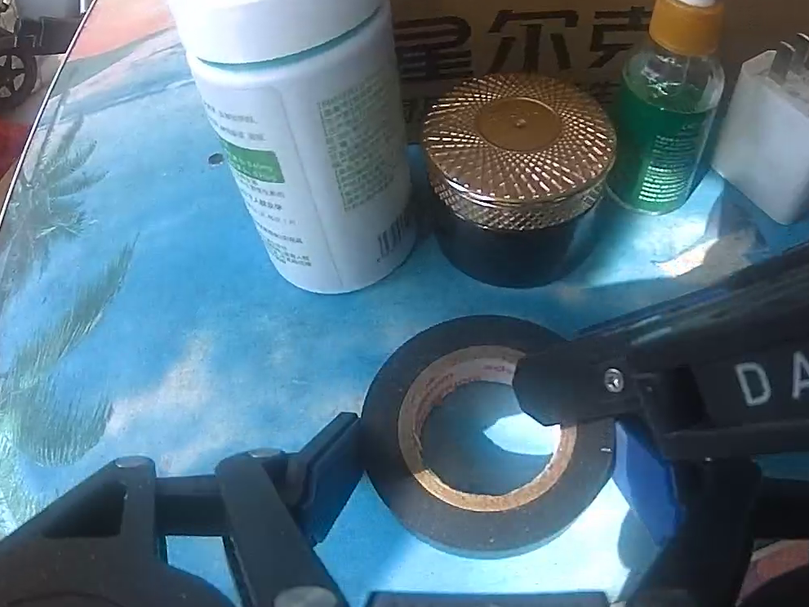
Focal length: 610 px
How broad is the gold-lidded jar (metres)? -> 0.049 m
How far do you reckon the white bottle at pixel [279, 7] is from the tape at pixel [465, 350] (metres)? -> 0.095 m
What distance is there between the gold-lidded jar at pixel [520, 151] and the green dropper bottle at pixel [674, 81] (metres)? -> 0.052 m
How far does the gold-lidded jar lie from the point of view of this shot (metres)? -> 0.168 m
